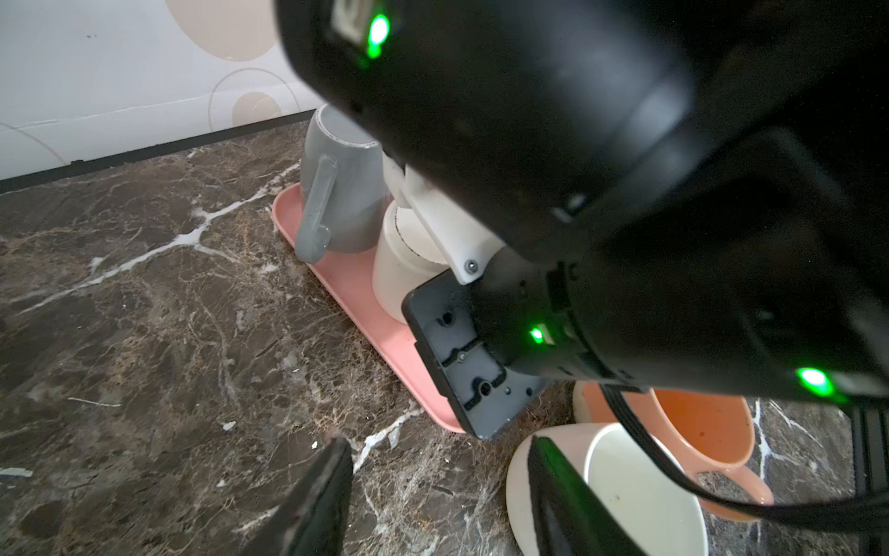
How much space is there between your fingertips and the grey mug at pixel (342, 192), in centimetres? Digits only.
19.9
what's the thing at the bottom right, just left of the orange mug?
It's a white or cream mug lying on its side.
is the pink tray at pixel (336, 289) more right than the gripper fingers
no
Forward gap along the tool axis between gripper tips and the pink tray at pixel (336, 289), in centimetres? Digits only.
18.0
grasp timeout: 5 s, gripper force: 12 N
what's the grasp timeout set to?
5 s
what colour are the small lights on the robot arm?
bright green
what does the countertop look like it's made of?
It looks like dark brown marble or a marble-effect surface with white veins.
